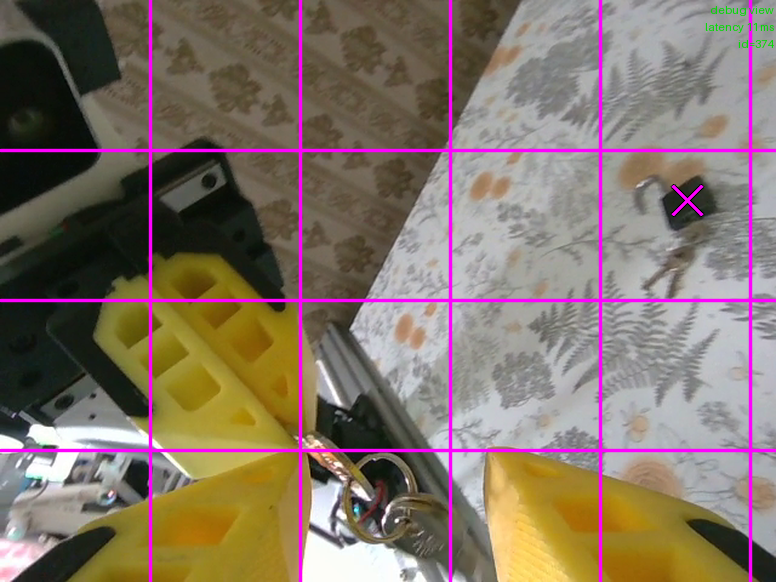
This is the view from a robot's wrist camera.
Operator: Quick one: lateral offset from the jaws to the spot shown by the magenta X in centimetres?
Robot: 21.0 to the right
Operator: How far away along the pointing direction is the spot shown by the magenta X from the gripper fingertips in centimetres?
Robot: 25.7
